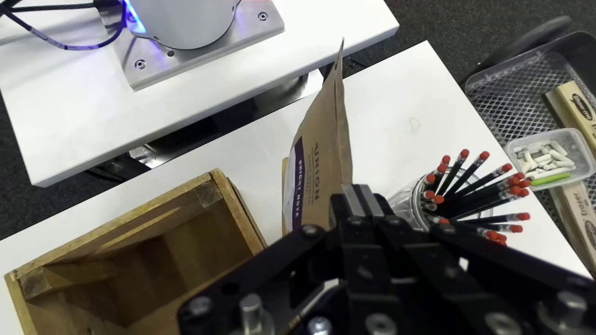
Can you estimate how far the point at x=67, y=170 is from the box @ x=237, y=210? 298 mm
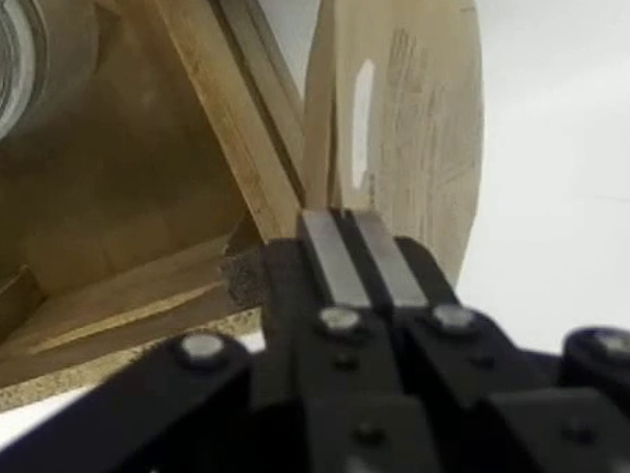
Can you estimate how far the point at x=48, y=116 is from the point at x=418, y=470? 407 mm
